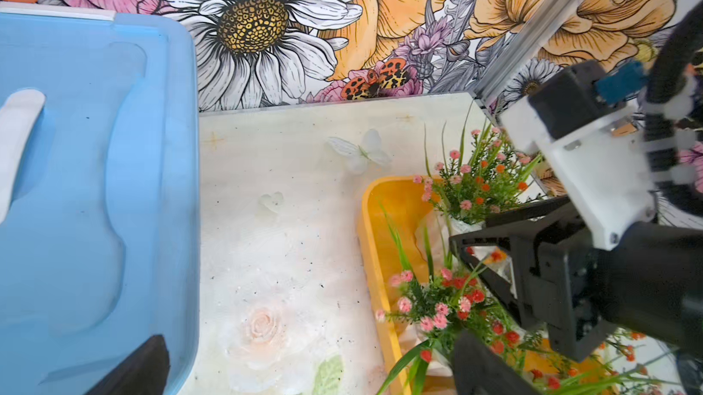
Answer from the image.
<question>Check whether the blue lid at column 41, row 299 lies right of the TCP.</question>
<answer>No.</answer>
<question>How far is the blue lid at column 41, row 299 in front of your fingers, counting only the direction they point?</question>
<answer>The blue lid at column 41, row 299: 5.6 centimeters.</answer>
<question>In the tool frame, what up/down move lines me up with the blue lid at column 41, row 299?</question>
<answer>It's 3.8 centimeters down.</answer>
